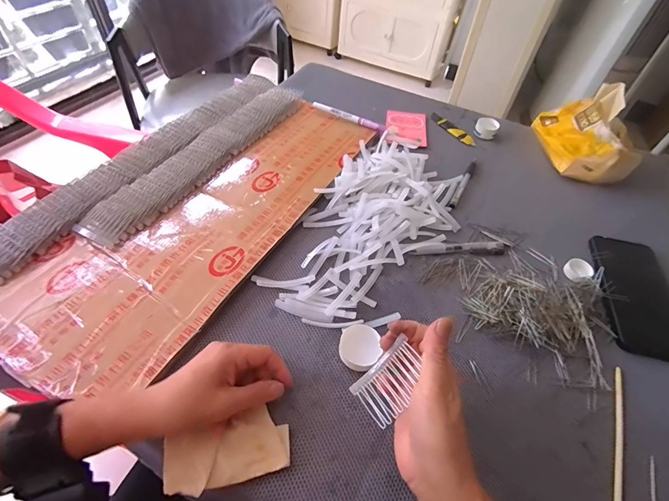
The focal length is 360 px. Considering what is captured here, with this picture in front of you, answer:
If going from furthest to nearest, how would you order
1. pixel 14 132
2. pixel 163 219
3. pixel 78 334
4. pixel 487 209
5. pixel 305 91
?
pixel 14 132 → pixel 305 91 → pixel 487 209 → pixel 163 219 → pixel 78 334

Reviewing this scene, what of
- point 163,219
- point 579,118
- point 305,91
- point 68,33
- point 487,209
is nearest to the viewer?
point 163,219

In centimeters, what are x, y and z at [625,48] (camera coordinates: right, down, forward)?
(125.6, -87.6, 153.7)

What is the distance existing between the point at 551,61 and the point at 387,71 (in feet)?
3.081

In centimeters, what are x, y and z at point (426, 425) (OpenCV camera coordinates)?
(6.2, 11.8, 23.9)

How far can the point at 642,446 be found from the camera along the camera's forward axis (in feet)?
1.078

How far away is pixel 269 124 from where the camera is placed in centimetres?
58.7

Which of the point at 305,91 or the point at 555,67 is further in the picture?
the point at 555,67

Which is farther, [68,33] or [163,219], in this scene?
[68,33]

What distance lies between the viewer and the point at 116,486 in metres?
0.488

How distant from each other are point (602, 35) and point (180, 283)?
6.916 ft

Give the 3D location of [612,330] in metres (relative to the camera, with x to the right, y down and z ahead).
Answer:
(0.313, 0.090, 0.401)

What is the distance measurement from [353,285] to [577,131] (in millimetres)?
469

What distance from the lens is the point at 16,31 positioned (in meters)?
1.655

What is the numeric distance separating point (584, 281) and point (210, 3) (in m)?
1.349

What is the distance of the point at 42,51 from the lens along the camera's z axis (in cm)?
179.8

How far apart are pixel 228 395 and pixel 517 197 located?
0.477 meters

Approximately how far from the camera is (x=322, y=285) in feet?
1.359

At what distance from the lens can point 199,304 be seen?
0.378m

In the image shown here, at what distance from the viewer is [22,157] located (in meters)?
1.677

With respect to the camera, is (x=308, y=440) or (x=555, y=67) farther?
(x=555, y=67)

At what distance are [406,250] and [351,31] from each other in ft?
7.514

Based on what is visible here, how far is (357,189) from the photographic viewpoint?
0.506 meters
